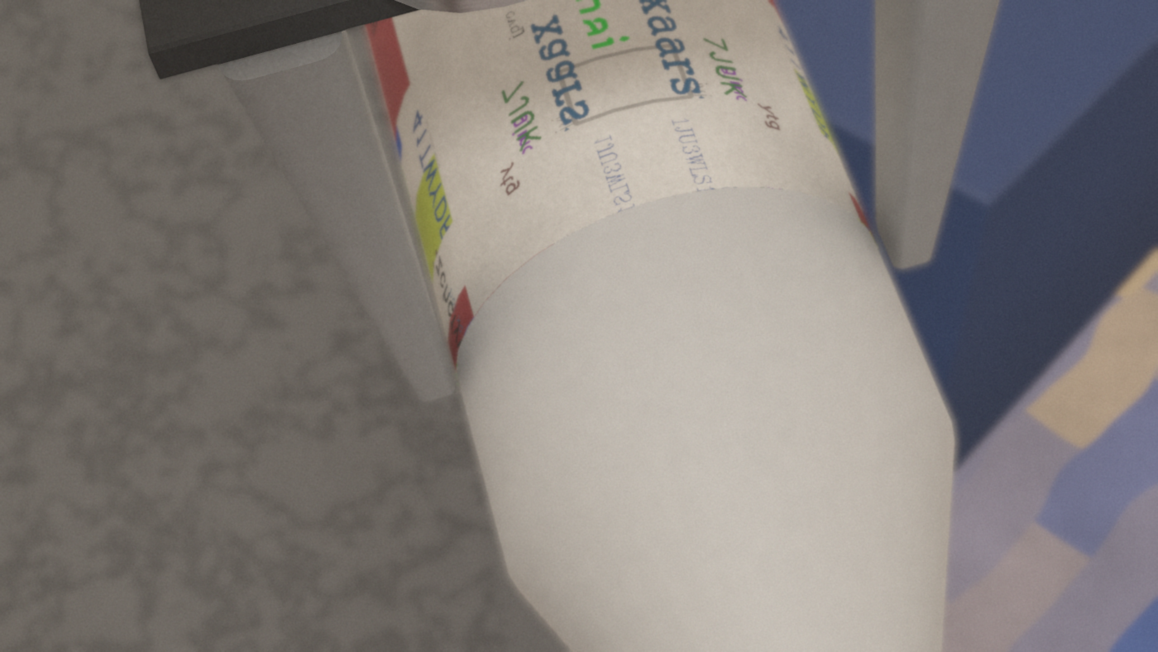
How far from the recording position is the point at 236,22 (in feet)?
0.80

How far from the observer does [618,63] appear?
1.068 feet

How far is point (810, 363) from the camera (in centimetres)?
29.4

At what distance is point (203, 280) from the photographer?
1996 millimetres

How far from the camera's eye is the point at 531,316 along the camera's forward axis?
310 mm

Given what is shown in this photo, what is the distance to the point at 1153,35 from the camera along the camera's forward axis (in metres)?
1.24

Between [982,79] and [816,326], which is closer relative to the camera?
[816,326]

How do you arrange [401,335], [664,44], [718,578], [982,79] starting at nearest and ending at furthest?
[718,578], [401,335], [664,44], [982,79]

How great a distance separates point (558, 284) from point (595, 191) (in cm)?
1.6

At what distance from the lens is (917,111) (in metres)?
0.29

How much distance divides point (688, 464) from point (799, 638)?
30mm

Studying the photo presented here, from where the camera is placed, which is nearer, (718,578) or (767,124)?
(718,578)

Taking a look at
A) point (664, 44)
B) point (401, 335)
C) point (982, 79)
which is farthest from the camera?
point (982, 79)

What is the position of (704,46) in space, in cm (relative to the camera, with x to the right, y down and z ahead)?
(2.1, -4.7, 33.0)

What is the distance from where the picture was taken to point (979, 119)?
1186mm

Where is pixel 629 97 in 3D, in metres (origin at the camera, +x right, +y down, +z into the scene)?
(0.008, -0.037, 0.321)

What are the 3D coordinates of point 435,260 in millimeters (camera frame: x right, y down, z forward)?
(-25, -11, 340)

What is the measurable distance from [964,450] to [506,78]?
3.552ft

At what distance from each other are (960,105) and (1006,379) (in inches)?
43.28

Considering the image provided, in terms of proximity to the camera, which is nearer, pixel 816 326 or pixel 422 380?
pixel 816 326

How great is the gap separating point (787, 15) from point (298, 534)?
76.1 centimetres

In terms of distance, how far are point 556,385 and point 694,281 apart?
0.03m

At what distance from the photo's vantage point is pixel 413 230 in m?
2.05
